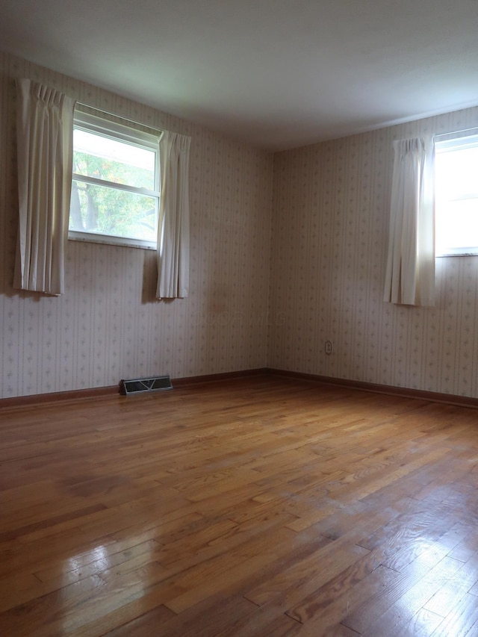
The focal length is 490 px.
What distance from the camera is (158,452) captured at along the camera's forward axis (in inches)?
114

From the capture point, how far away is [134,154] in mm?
4770

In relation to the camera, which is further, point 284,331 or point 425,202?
point 284,331

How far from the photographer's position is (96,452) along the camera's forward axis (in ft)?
9.37

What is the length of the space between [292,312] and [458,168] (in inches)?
95.3

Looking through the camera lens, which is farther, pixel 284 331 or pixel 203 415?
pixel 284 331

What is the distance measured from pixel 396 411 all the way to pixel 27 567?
3398 millimetres

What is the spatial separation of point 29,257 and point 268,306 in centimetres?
323

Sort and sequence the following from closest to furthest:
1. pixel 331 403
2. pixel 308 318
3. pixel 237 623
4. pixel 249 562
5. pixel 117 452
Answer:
pixel 237 623, pixel 249 562, pixel 117 452, pixel 331 403, pixel 308 318

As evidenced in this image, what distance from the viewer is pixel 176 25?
334 cm

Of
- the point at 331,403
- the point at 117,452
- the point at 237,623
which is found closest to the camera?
the point at 237,623

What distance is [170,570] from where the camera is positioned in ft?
5.24

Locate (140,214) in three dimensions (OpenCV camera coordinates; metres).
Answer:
(-0.96, -1.01, 4.79)

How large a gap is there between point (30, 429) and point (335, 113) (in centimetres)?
397

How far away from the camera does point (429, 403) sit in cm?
470

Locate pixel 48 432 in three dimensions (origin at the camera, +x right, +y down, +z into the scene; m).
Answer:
(-1.27, 0.75, 3.27)

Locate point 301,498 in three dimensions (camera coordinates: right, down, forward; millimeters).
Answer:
(286, 827, 2260)

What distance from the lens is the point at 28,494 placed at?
2205mm

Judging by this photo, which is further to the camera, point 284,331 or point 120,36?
point 284,331

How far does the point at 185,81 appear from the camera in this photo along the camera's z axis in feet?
13.8

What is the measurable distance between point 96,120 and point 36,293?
5.44 feet

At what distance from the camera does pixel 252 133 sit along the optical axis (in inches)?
216

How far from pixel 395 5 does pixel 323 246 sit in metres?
2.94
